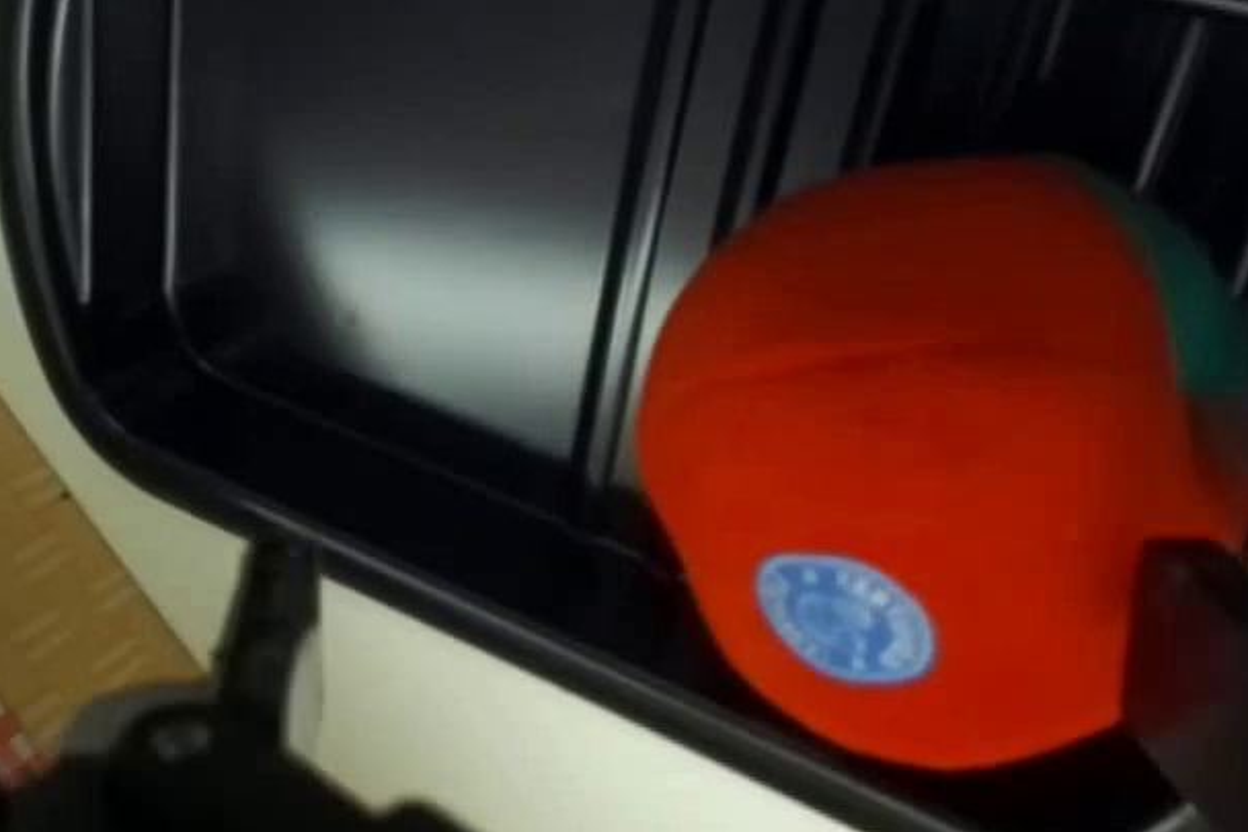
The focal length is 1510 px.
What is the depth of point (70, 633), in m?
0.346
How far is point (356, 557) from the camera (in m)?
0.290
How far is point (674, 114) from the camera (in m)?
0.251
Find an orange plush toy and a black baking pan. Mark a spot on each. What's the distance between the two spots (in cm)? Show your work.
Orange plush toy: at (918, 426), depth ~ 16.5 cm
Black baking pan: at (462, 9), depth ~ 26.5 cm
Gap in the image plane ~ 8.6 cm
Depth gap = 26.5 - 16.5 = 10.0 cm
Straight-line distance = sqrt(gap in the image plane**2 + depth gap**2) = sqrt(8.6**2 + 10.0**2) = 13.2 cm
